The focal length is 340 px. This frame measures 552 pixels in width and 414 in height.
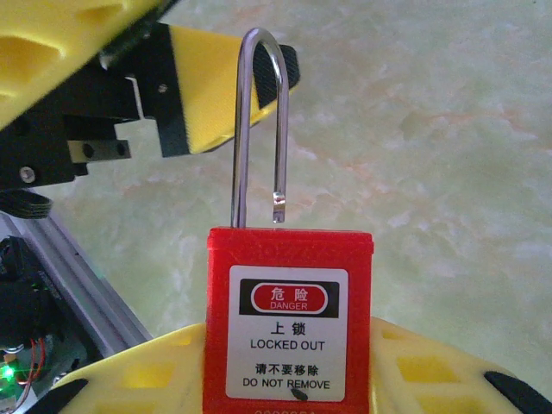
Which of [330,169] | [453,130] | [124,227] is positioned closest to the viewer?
[453,130]

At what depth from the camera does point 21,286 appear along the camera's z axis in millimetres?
316

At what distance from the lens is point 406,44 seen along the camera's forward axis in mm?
240

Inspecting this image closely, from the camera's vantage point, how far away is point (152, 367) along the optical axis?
67mm

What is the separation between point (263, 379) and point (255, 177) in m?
0.207

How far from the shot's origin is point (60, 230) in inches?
14.49

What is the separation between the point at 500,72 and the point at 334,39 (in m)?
0.123

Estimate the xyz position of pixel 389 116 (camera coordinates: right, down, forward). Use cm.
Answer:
(7.7, -6.3, 23.3)

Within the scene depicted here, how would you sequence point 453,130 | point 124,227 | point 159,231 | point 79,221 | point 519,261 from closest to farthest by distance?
point 519,261, point 453,130, point 159,231, point 124,227, point 79,221

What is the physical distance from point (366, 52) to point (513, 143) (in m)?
0.121

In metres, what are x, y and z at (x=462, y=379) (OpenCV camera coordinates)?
(0.033, 0.031, 0.060)

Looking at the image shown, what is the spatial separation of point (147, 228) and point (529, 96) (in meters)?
0.303

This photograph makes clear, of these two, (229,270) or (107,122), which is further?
(107,122)

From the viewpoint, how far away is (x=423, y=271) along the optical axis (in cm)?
20.0

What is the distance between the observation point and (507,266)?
0.183 m

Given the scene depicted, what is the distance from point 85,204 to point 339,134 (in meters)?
0.274

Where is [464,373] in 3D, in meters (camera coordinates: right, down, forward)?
(0.035, 0.031, 0.062)

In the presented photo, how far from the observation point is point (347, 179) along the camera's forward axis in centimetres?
23.5

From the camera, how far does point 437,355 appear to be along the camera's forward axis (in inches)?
2.65

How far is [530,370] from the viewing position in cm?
16.8

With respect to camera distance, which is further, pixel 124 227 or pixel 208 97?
pixel 124 227

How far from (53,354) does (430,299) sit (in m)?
0.325

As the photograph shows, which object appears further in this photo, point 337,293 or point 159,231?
point 159,231
